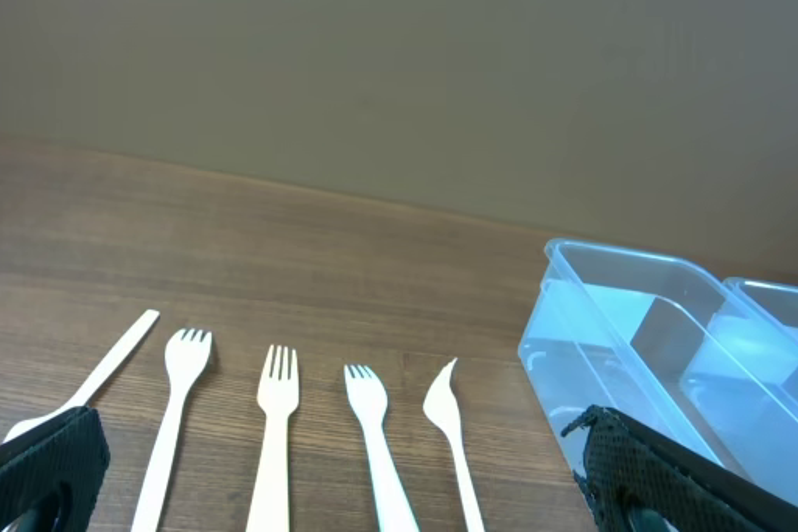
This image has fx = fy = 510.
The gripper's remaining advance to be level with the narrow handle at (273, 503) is eleven centimetres.
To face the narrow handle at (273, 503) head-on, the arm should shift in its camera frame down.
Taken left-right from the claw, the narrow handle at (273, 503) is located four centimetres left.
